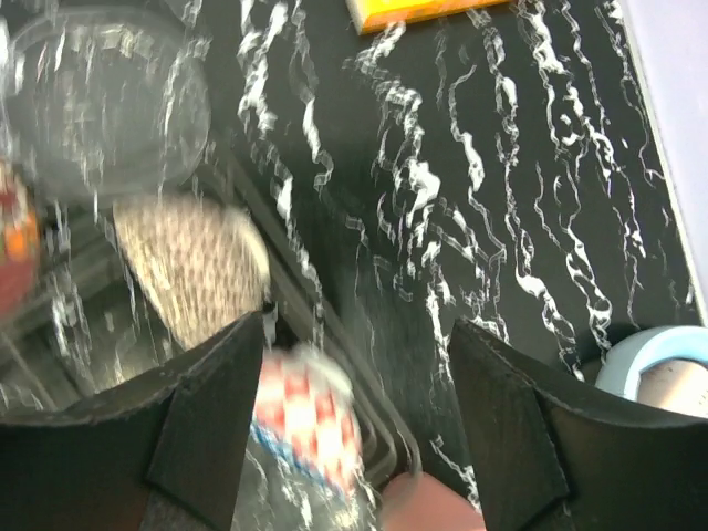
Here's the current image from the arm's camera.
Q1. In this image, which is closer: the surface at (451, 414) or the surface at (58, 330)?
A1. surface at (58, 330)

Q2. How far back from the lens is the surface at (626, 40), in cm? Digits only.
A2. 44.8

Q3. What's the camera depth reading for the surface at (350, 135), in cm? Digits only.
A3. 38.3

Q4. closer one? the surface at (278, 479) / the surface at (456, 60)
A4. surface at (278, 479)

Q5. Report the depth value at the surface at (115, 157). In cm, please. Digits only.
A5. 34.4

